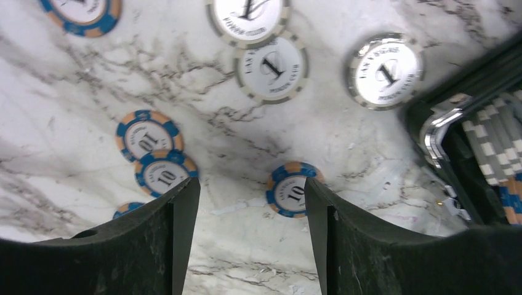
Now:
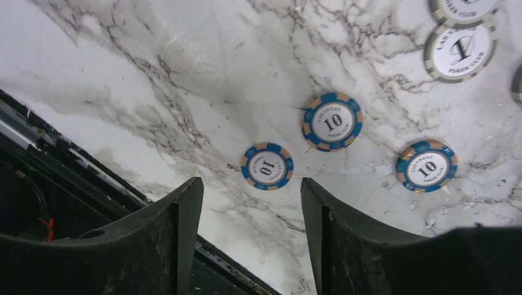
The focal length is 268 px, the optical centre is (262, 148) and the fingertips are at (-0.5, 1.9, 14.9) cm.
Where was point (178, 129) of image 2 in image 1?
[40, 211]
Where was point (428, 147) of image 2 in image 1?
[285, 173]
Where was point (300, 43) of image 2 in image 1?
[107, 103]
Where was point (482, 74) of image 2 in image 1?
[310, 85]
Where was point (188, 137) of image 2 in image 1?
[53, 216]
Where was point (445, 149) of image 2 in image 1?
[305, 171]
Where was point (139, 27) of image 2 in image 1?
out of view
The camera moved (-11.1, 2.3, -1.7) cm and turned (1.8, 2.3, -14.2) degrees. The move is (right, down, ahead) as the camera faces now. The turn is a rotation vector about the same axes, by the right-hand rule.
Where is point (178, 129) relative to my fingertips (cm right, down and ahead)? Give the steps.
Same point in image 1: (40, 211)
Lens distortion: small
Corrected for the turn = (40, 211) rotated by (-1.8, -2.3, 14.2) degrees = (10, 162)
Shift in x = 10 - 178 = -168 px
Pixels from centre = 10 - 262 = -252 px
Depth = (focal length × move right - pixels from centre × move ahead) / shift = (268 × (-11.1) - (-252) × (-1.7)) / (-168) = (-2974.8 - 428.4) / (-168) = -3403.2 / (-168) = 20.3 cm
Right of the camera = (x - centre x) × depth / focal length = (178 - 262) × 20.3 / 268 = -6.4 cm
Down from the camera = (y - centre y) × depth / focal length = (129 - 148) × 20.3 / 268 = -1.4 cm
Offset = (right, down, depth) - fingertips = (-6.4, -1.4, 20.3) - (-0.5, 1.9, 14.9) = (-5.9, -3.3, 5.4) cm
Between the fingers? no
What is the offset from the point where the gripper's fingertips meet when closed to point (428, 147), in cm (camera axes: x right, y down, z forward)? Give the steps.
Same point in image 1: (285, 173)
Lens distortion: small
Corrected for the turn = (285, 173) rotated by (-1.8, -2.3, 14.2) degrees = (266, 185)
Shift in x = 266 - 428 = -162 px
Pixels from centre = 266 - 262 = 4 px
Depth = (focal length × move right - pixels from centre × move ahead) / shift = (268 × (-11.1) - 4 × (-1.7)) / (-162) = (-2974.8 - (-6.8)) / (-162) = -2968 / (-162) = 18.3 cm
Right of the camera = (x - centre x) × depth / focal length = (428 - 262) × 18.3 / 268 = 11.3 cm
Down from the camera = (y - centre y) × depth / focal length = (147 - 148) × 18.3 / 268 = -0.1 cm
Offset = (right, down, depth) - fingertips = (11.3, -0.1, 18.3) - (-0.5, 1.9, 14.9) = (11.8, -2.0, 3.4) cm
Between the fingers? no
